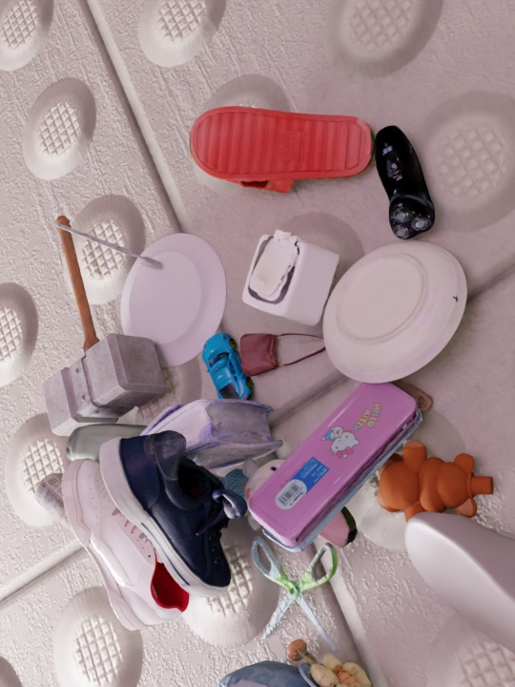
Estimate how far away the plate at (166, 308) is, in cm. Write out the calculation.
Edges: (175, 233), (175, 367)
Actual size across the view ≈ 18.5 cm
Size in the image = 367 − 233 = 134 px
Focal length ≈ 880 px
Distance = focal length × actual size ÷ size in the image = 880 × 18.5 ÷ 134 = 121.5 cm
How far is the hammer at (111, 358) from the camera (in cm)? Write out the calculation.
Edges: (57, 218), (115, 422)
Actual size across the view ≈ 29.9 cm
Size in the image = √((115 − 57)² + (422 − 218)²) = 212 px
Distance = focal length × actual size ÷ size in the image = 880 × 29.9 ÷ 212 = 124.1 cm
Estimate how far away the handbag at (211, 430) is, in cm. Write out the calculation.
Edges: (143, 435), (260, 403)
Actual size across the view ≈ 14.6 cm
Size in the image = √((260 − 143)² + (435 − 403)²) = 121 px
Distance = focal length × actual size ÷ size in the image = 880 × 14.6 ÷ 121 = 106.2 cm
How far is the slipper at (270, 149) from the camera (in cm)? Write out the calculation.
Edges: (189, 143), (372, 159)
Actual size across the view ≈ 23.3 cm
Size in the image = √((372 − 189)² + (159 − 143)²) = 184 px
Distance = focal length × actual size ÷ size in the image = 880 × 23.3 ÷ 184 = 111.4 cm
